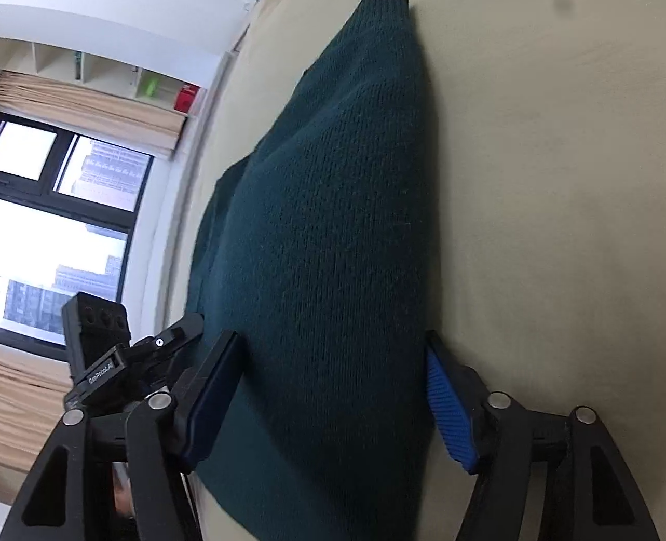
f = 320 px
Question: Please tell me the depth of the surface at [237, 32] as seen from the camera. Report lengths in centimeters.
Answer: 153.2 cm

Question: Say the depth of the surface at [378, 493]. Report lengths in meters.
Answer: 0.094 m

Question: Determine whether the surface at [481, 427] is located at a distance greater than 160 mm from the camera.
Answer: no

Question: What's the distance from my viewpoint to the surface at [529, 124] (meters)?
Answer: 0.083 m

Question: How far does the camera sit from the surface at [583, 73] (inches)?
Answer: 2.6 in

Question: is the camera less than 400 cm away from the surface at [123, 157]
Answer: yes

